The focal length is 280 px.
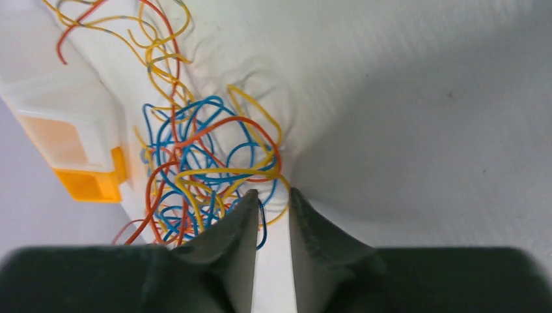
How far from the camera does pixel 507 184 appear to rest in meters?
0.081

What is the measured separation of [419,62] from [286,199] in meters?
0.106

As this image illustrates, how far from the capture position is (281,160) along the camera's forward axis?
0.149 metres

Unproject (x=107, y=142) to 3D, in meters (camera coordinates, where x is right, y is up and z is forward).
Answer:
(-0.188, 0.019, 0.317)

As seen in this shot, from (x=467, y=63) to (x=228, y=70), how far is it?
107 millimetres

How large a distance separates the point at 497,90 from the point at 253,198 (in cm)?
9.2

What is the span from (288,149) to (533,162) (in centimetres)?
9.4

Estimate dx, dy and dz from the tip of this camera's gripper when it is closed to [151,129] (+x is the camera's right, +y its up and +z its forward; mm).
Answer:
(-114, 46, 117)

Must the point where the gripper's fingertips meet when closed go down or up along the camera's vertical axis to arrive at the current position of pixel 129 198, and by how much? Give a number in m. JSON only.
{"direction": "down", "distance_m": 0.058}

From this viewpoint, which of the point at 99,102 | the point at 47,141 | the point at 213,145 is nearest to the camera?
the point at 213,145

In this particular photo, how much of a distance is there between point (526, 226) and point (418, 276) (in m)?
0.083

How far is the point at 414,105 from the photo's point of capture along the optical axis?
8.9 centimetres

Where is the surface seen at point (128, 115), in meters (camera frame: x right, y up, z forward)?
(-0.153, 0.047, 0.297)

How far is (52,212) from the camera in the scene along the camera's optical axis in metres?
0.675

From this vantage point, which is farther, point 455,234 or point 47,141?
point 47,141

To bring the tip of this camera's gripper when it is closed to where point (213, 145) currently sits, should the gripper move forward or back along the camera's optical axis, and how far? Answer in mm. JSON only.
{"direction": "forward", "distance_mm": 37}

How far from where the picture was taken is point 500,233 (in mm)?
90

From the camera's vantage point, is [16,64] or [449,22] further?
[16,64]

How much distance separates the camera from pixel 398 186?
0.109 m

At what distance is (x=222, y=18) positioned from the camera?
0.131m

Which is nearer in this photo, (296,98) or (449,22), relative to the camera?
(449,22)

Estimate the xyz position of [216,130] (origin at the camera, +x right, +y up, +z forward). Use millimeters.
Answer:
(-36, 18, 177)

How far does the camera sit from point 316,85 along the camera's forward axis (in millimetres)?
112

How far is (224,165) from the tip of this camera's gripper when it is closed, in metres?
0.050

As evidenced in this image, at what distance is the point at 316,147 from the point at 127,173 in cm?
39.2

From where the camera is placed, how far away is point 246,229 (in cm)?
8.9

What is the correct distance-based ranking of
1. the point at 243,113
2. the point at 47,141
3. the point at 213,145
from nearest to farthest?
the point at 243,113 < the point at 213,145 < the point at 47,141
